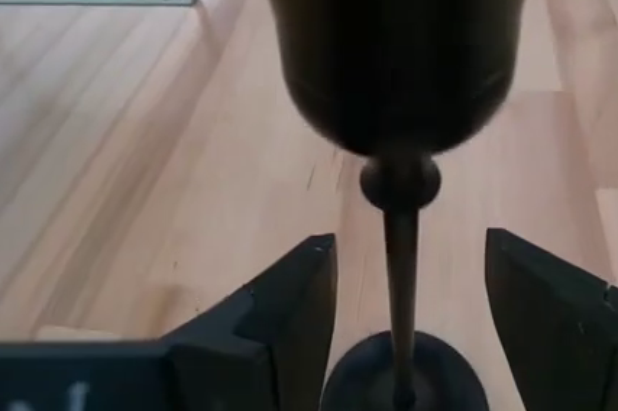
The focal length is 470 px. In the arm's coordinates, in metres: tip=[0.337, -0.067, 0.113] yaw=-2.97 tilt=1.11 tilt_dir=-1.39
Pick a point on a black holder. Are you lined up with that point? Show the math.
Black holder: pixel (404, 382)
Going straight down, the gripper lands at: (403, 389)
Error right in the picture: about -0.001 m
Error up in the picture: about -0.006 m
Picture right, in the arm's axes = (cos(yaw), sin(yaw)) = (cos(-2.97), sin(-2.97)) = (-0.985, -0.171)
Picture up, in the arm's axes = (-sin(yaw), cos(yaw)) = (0.171, -0.985)
Move = error right * picture right + error up * picture up = -0.001 * (-0.985, -0.171) + (-0.006) * (0.171, -0.985) = (0.000, 0.006) m
Target = tip + move = (0.337, -0.067) + (0.000, 0.006) = (0.337, -0.061) m
Distance to move = sqrt(0.000^2 + 0.006^2) = 0.006 m
Lined up (within 0.02 m)? 0.006 < 0.02, so yes
